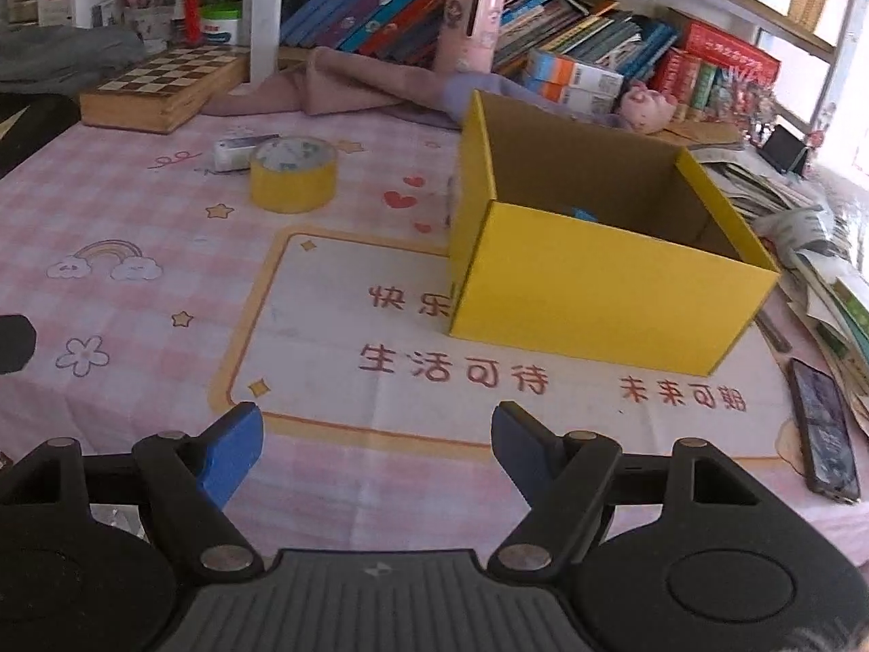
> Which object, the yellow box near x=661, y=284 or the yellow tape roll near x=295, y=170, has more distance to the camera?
The yellow tape roll sits farther back.
